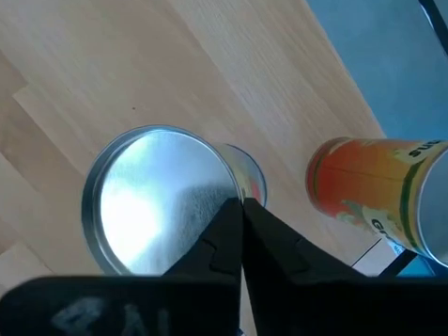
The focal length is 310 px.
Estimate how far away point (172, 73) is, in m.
0.214
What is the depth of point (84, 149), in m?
0.342
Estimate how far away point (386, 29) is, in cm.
135.4
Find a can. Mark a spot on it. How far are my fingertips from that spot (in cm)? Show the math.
Where the fingertips would meet: pixel (237, 217), depth ≈ 10.9 cm
Can: pixel (414, 190), depth ≈ 15.4 cm
Ahead = object depth - fingertip depth = 15.4 - 10.9 = 4.5 cm
Right of the fingertips ≈ 9.5 cm
Down from the fingertips ≈ -0.6 cm
Distance = √(ahead² + right² + down²) = √(4.5² + 9.5² + (-0.6)²) = 10.5 cm
